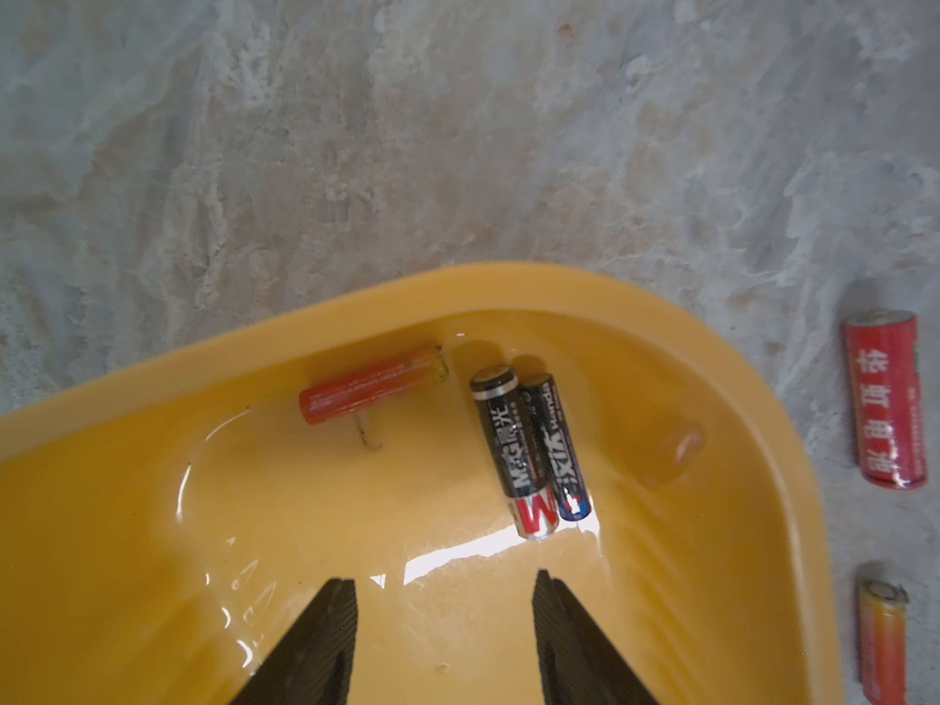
right shift needed to reach the orange battery at (881, 597)?
A: Yes B: No
A
right shift needed to reach the small black battery at (504, 416)?
A: No B: Yes
B
right shift needed to reach the yellow tray at (142, 544)?
A: No B: Yes
A
How far must the jaws travel forward to reach the level of the small black battery at (504, 416)?
A: 1 cm B: 2 cm C: 3 cm
C
find the forward offset of the orange battery at (881, 597) from the fingertips along the gripper's axis
A: 2 cm B: 3 cm
A
In the gripper's frame, what's the up/down move from the current aim to the orange battery at (881, 597)?
A: 3 cm down B: 3 cm up
A
